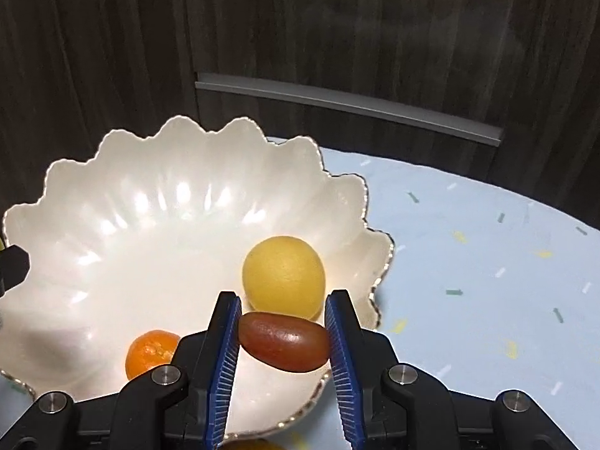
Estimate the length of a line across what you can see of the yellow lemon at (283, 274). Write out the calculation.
True span ~ 5.5 cm
Edge pixels: (242, 267), (325, 282)
Span in pixels = sqrt((325 - 242)**2 + (282 - 267)**2) = 84 px
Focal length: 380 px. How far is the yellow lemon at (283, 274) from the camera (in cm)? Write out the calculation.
Depth = focal length * true span / span in pixels = 380 * 5.5 / 84 = 24.9 cm
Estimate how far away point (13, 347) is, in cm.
18.7
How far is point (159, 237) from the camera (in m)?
0.322
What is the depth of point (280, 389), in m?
0.205
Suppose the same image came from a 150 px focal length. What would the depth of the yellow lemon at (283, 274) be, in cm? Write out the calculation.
Depth = focal length * true span / span in pixels = 150 * 5.5 / 84 = 9.8 cm
